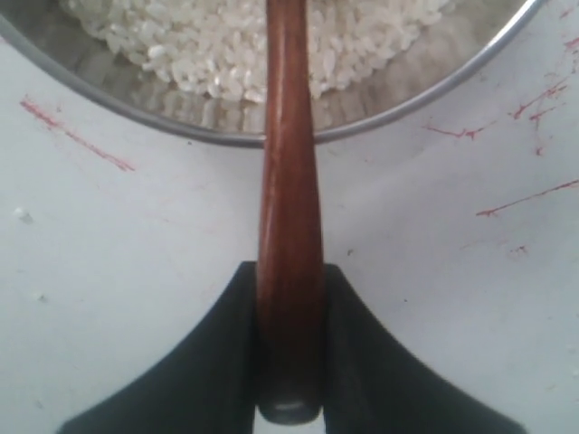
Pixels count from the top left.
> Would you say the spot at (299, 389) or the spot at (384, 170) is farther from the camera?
the spot at (384, 170)
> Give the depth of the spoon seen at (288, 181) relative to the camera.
0.100 m
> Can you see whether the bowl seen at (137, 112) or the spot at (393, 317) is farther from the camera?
the spot at (393, 317)
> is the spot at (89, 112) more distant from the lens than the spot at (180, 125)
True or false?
true
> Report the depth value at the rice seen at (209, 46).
0.111 m
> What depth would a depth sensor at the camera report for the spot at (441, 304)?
0.195 m
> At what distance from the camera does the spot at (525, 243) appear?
0.192 m
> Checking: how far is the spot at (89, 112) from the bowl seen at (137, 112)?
0.071 m
